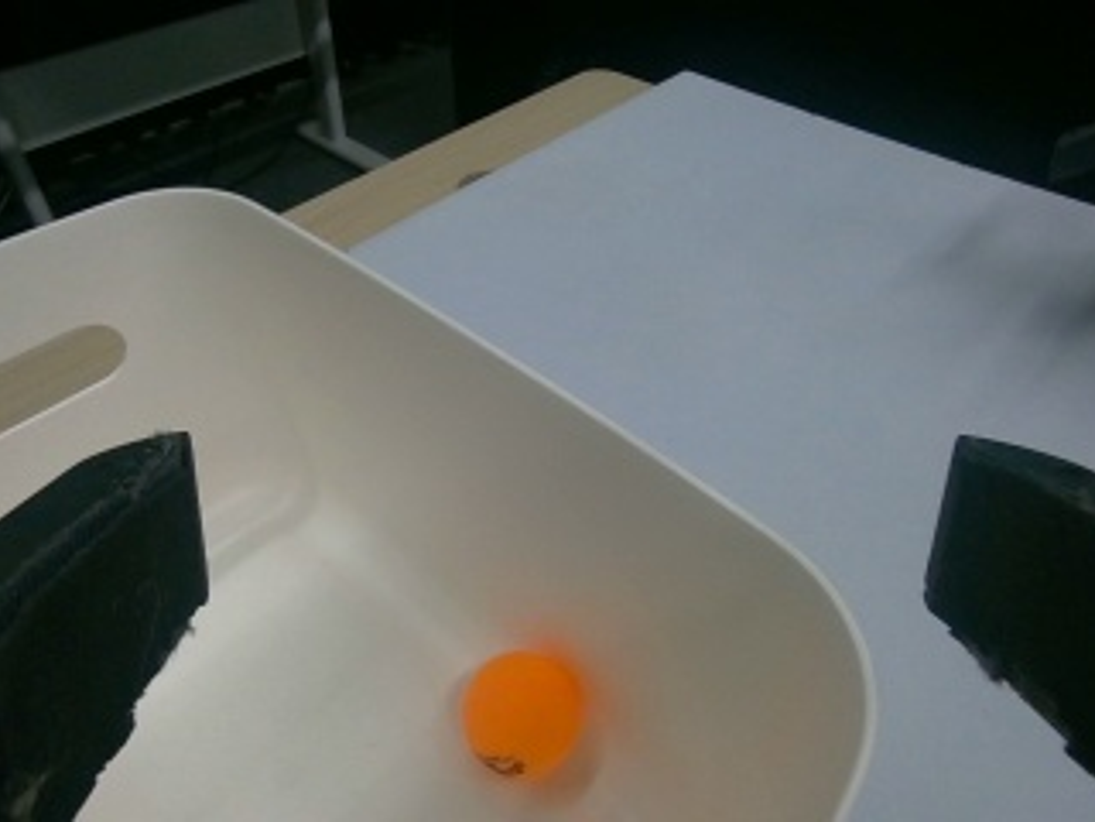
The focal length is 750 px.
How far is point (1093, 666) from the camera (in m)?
0.070
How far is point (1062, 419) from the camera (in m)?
0.391
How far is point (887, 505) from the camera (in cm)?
35.2
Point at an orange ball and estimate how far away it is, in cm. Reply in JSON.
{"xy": [521, 714], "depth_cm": 24.8}
